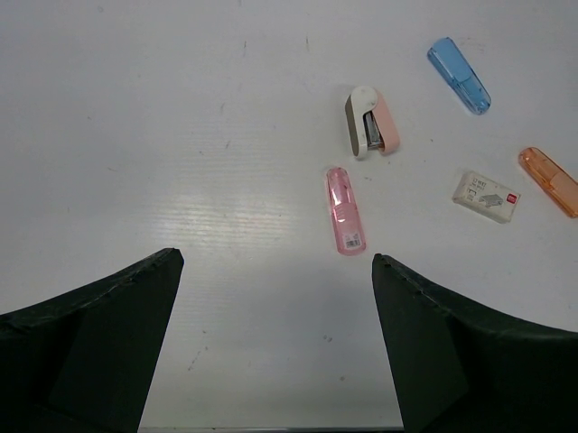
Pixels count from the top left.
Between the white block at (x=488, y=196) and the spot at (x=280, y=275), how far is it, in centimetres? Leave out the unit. 21.4
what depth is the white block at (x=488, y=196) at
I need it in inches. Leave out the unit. 13.3
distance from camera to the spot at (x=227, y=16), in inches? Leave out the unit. 14.2
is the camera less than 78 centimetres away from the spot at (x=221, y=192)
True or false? True
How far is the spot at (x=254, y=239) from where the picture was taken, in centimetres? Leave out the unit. 34.3
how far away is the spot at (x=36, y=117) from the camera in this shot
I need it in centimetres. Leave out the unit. 34.7
